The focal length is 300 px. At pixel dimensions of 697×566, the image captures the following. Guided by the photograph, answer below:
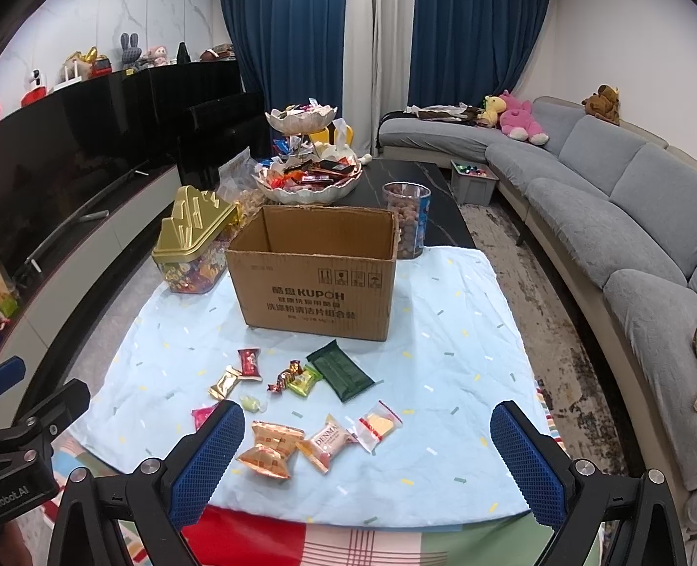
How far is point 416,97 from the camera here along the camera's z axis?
7.624 ft

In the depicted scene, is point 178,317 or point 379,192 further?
point 379,192

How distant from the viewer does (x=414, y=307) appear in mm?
503

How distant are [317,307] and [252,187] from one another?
20.54 inches

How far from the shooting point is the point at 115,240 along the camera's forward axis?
1152mm

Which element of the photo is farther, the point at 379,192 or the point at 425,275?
the point at 379,192

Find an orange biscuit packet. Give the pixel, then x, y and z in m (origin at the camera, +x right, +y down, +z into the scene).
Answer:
(272, 448), at (-0.087, 0.180, 0.288)

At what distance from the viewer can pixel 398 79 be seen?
88.71 inches

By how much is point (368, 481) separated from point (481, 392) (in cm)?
19.8

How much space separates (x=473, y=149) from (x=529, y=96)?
1316mm

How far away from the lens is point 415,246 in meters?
0.60

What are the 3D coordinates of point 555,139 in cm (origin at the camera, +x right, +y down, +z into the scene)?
(152.2, -114.5, 168.9)

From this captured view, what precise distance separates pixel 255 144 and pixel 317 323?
240.9 centimetres

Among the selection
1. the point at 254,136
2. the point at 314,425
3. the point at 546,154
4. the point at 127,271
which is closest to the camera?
the point at 314,425

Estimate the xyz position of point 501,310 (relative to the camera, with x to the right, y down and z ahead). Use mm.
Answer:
(276, 45, 493)

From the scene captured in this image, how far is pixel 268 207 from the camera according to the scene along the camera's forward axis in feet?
1.62

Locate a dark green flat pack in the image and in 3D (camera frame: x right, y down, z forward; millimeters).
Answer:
(342, 370), at (-9, 119, 400)

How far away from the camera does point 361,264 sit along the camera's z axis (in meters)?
0.36

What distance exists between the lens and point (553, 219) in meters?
0.97

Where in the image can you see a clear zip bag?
[379, 424]
